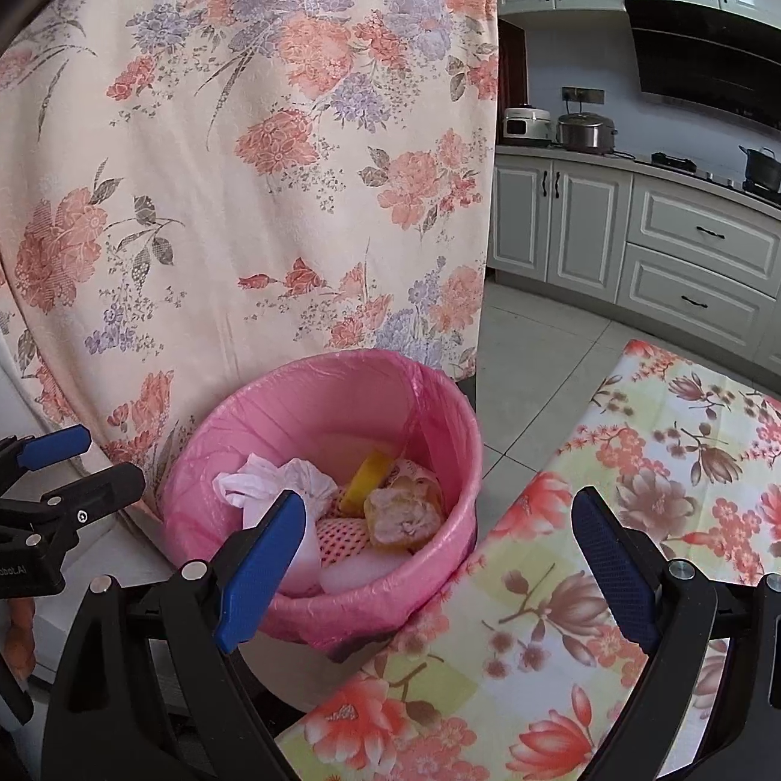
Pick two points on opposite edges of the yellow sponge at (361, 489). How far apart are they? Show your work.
Real size ~ 7.4 cm
Edges: (346, 516), (384, 453)
Apparent size = sqrt((384 - 346)**2 + (516 - 453)**2) = 74 px
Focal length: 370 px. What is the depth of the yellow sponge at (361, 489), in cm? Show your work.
Distance = focal length * real size / apparent size = 370 * 7.4 / 74 = 37.0 cm
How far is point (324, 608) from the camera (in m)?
0.16
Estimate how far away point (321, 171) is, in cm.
31.6
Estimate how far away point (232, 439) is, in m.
0.29
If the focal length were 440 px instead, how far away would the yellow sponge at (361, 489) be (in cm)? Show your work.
Distance = focal length * real size / apparent size = 440 * 7.4 / 74 = 44.0 cm
